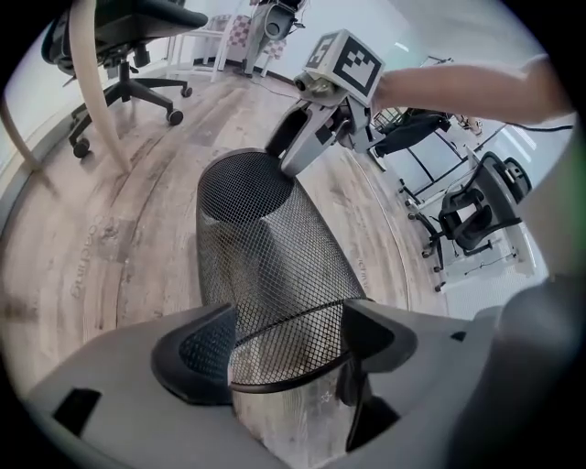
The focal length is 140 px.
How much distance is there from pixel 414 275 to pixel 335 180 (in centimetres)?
76.8

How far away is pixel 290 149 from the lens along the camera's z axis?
15.4cm

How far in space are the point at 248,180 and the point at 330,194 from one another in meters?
0.487

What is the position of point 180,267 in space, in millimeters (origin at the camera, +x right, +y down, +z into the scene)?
(-223, 67, 240)

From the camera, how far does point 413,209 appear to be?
49.77 inches

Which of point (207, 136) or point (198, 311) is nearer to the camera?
point (198, 311)

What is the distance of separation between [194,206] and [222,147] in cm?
27.0

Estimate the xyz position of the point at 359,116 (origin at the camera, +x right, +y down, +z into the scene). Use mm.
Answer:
(86, -145, 128)

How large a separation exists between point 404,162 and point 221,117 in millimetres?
2493

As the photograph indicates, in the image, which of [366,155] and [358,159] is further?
[366,155]

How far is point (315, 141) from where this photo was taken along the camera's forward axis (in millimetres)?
146

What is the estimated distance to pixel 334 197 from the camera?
1.894 ft

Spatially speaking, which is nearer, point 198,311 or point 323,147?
point 198,311

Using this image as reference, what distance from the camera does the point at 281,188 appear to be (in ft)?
0.529

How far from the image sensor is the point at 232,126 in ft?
1.631

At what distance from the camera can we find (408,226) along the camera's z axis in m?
0.977

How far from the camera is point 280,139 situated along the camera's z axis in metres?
0.205

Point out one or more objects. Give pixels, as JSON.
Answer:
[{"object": "wastebasket", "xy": [266, 256]}]
